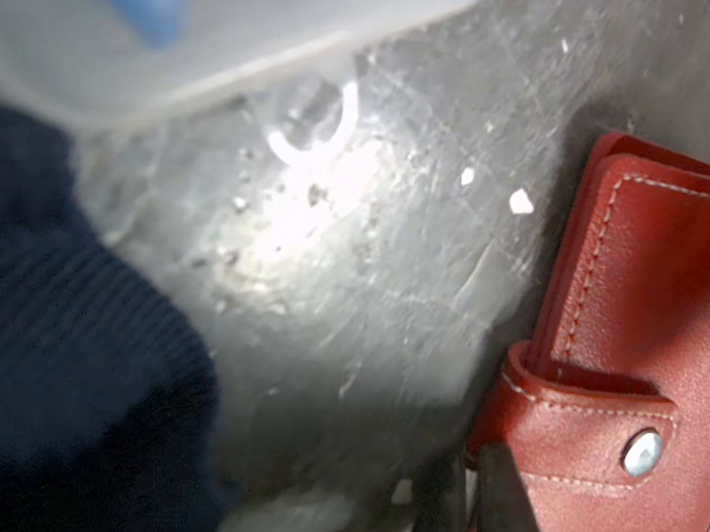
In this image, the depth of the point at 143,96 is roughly 5.0 cm.
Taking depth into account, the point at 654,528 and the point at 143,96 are 12.1 cm apart.
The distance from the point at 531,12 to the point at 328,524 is 7.8 cm.
